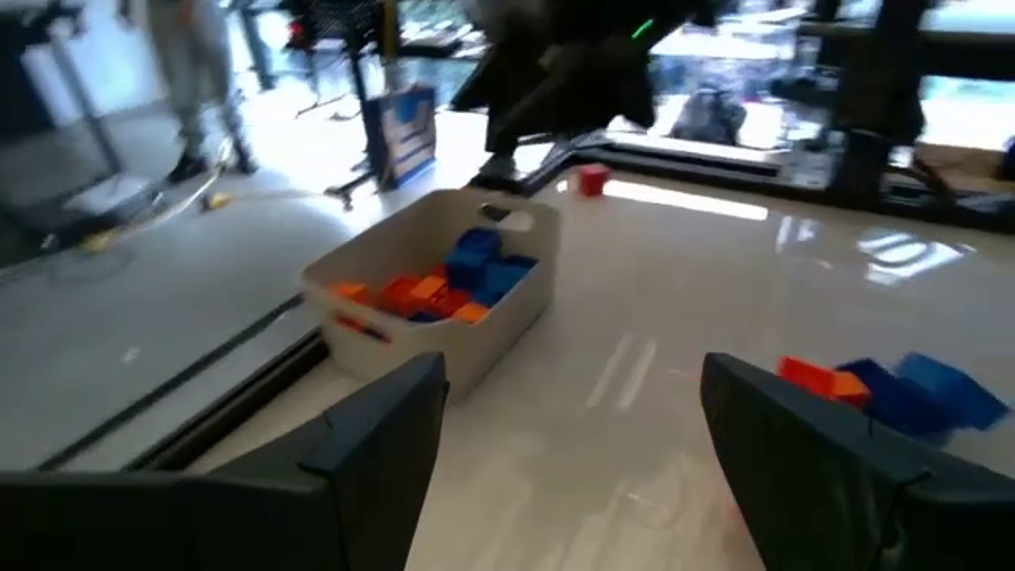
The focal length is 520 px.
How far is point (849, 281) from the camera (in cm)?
48.4
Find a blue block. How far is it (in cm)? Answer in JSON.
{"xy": [949, 386], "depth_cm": 29.5}
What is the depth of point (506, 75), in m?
0.39
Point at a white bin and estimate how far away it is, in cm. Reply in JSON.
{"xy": [406, 245], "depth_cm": 47.2}
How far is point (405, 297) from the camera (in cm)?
43.7
